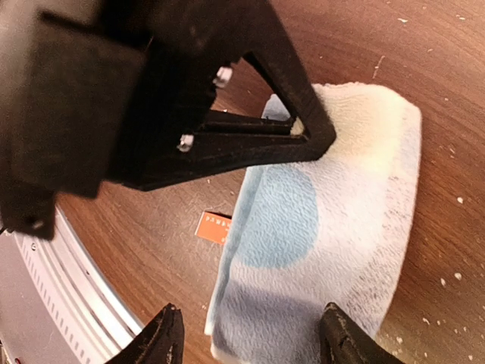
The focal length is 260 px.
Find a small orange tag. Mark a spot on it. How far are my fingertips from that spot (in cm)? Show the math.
Where the fingertips would meet: pixel (250, 318), depth ≈ 9.2 cm
Small orange tag: pixel (214, 226), depth ≈ 15.5 cm
Ahead = object depth - fingertip depth = 15.5 - 9.2 = 6.3 cm
Right of the fingertips ≈ -2.1 cm
Down from the fingertips ≈ -2.6 cm
Total distance = √(ahead² + right² + down²) = √(6.3² + (-2.1)² + (-2.6)²) = 7.1 cm
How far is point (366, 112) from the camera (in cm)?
10.9
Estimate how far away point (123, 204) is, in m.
0.187
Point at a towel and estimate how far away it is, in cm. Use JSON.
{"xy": [333, 221], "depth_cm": 11.4}
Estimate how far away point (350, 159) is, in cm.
11.4
